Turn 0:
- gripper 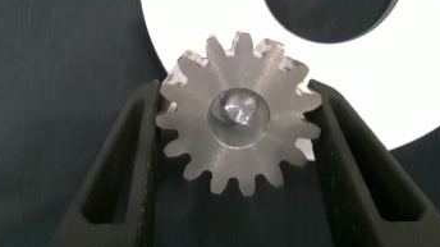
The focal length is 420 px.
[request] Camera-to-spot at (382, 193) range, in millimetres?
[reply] 90
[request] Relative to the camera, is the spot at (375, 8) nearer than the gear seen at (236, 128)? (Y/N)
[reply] N
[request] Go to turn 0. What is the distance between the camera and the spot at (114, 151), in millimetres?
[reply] 91
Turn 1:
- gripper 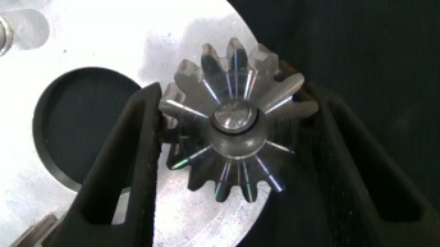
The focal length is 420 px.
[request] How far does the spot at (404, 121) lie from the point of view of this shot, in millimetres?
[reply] 155
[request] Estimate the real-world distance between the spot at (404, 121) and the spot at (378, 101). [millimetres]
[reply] 12
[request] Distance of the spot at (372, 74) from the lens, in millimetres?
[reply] 152
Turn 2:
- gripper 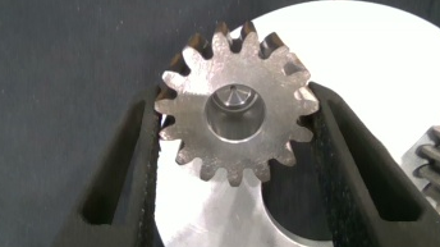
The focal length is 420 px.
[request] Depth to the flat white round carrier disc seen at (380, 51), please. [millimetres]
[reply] 150
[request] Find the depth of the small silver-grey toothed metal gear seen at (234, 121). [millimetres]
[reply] 114
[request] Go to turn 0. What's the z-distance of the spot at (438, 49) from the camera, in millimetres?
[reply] 144
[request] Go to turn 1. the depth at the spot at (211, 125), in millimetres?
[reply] 107
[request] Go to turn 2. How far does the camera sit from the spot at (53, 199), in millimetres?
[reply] 170
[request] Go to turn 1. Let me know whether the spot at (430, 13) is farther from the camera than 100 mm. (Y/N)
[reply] Y
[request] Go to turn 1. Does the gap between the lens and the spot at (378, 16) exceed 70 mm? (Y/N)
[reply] Y
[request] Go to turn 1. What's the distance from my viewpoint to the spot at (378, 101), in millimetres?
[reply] 154
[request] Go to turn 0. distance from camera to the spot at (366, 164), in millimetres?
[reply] 95
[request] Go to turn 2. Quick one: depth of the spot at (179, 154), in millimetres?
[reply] 109
